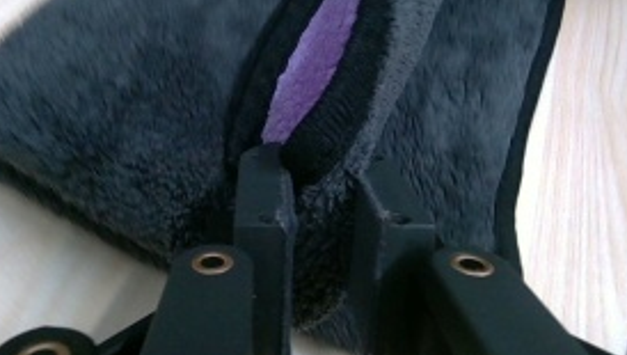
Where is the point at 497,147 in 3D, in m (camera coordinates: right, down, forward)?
(0.064, -0.011, 0.179)

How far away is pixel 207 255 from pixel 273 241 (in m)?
0.01

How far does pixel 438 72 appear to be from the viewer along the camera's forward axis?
0.18 meters

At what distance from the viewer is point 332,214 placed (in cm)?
9.2

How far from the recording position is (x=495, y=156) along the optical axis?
0.581 feet

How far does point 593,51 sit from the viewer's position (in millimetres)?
227

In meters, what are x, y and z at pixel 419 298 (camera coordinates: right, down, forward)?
(0.016, 0.018, 0.078)

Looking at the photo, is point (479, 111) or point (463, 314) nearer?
point (463, 314)

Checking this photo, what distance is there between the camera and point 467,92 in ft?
0.61

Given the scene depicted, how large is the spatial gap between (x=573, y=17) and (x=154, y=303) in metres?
0.22

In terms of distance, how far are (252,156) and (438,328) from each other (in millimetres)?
43

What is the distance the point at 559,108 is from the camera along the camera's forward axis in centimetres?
20.3

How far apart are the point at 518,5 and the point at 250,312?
0.21 metres

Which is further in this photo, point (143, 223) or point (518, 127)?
point (518, 127)

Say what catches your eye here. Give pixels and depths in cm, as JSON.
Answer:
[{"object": "cloth", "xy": [355, 49], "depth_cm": 10.2}]

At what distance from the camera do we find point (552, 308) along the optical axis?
0.524 ft

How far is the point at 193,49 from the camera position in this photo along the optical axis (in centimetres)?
14.4

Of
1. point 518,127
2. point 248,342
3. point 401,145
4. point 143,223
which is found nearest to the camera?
point 248,342
